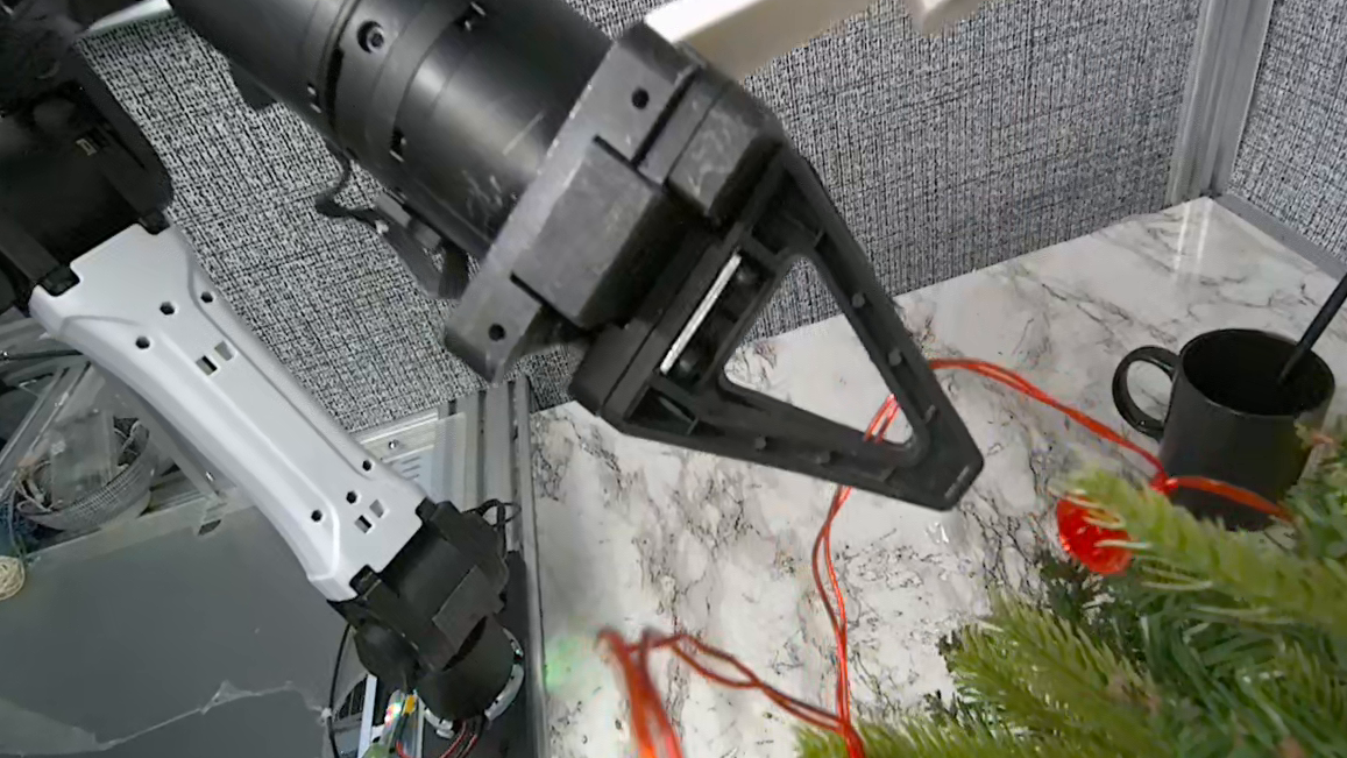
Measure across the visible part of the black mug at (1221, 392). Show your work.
Real span ≈ 9.6 cm
Opposite edges: (1201, 475), (1237, 328)
Span in the image = sqrt((1237 - 1201)^2 + (475 - 328)^2) = 151 px
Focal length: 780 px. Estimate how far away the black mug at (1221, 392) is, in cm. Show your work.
Distance = focal length * real span / span in the image = 780 * 9.6 / 151 = 49.6 cm
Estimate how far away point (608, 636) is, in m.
0.561
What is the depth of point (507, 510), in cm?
67.3
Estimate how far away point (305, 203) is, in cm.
66.1
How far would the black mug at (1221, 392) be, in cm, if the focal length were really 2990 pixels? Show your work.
Distance = focal length * real span / span in the image = 2990 * 9.6 / 151 = 190.1 cm
